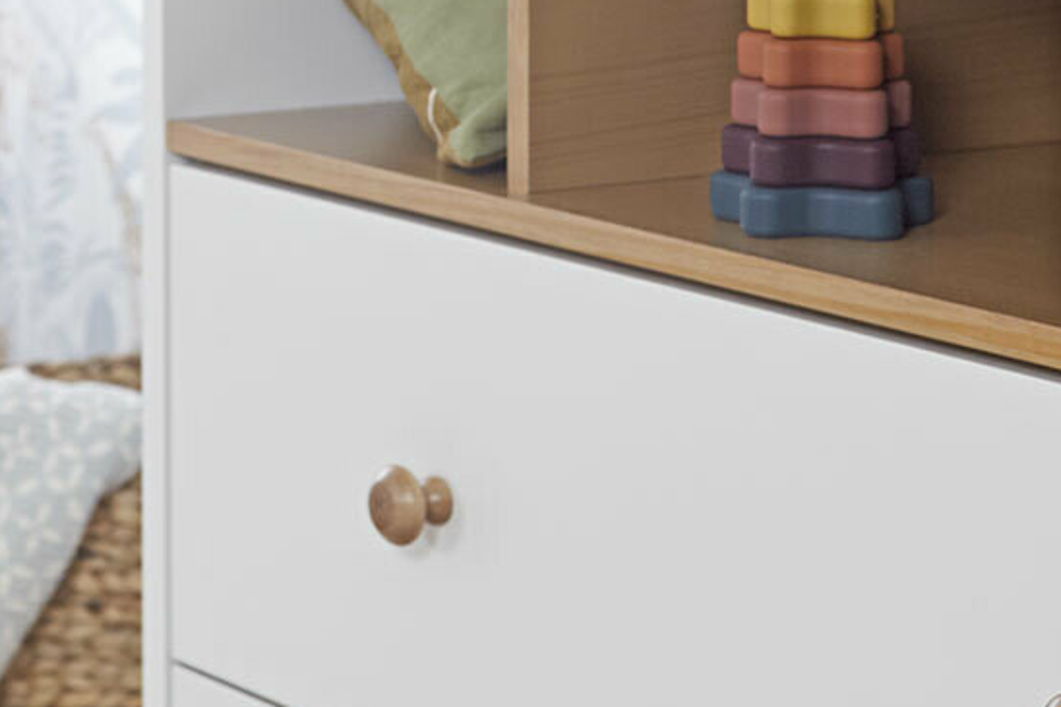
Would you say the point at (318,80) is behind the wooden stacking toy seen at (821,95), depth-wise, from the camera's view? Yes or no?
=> Yes
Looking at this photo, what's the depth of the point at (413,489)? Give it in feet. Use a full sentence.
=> Looking through the camera, the point at (413,489) is about 6.6 ft away.
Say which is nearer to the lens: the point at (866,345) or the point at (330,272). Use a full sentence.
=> Looking at the point at (866,345) and the point at (330,272), the camera sits closer to the point at (866,345).
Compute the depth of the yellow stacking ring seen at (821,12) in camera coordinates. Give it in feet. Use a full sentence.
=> From the viewpoint of this photo, the yellow stacking ring seen at (821,12) is 6.3 ft away.
